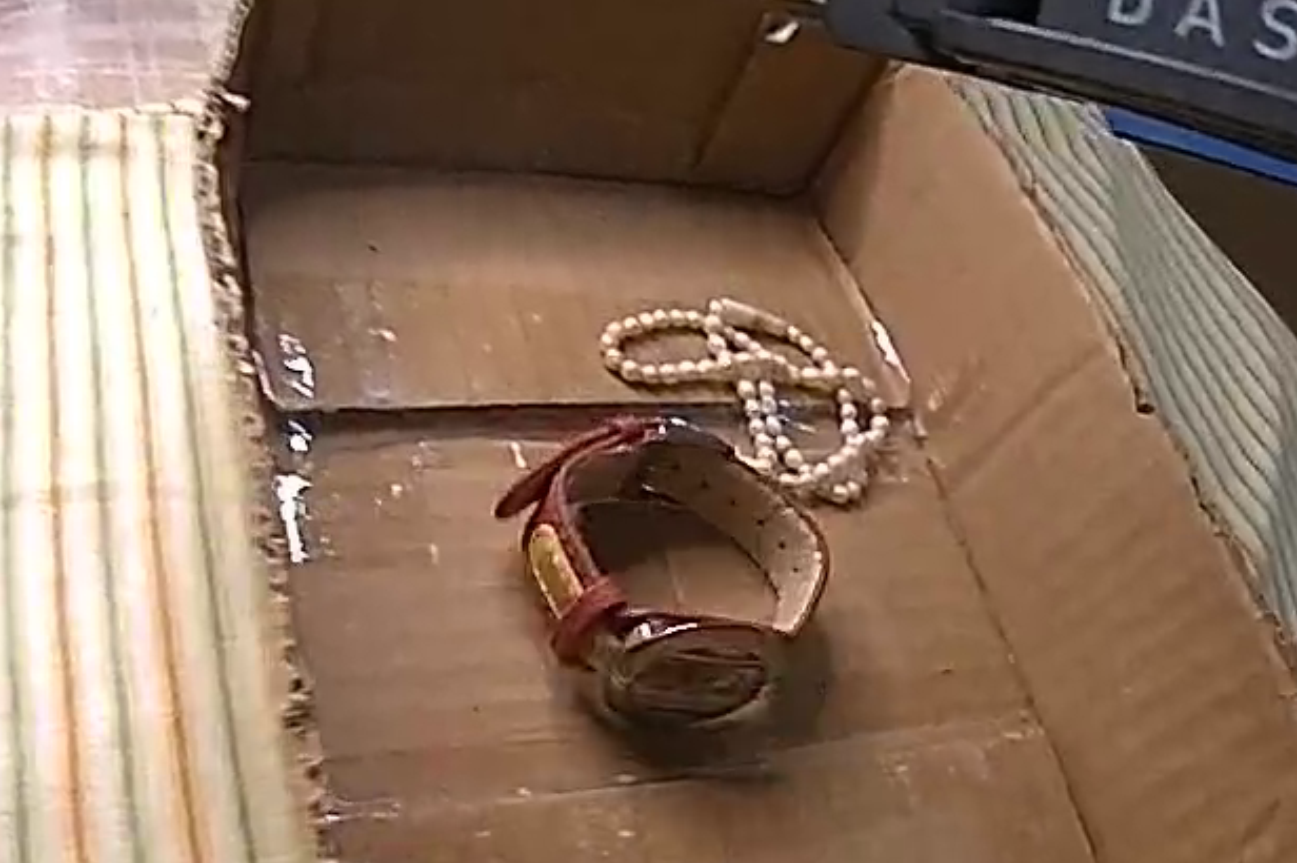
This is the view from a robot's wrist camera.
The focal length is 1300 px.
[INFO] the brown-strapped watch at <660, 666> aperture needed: 5.8cm.
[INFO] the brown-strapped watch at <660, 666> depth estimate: 22.6cm.
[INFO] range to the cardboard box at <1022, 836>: 24.2cm.
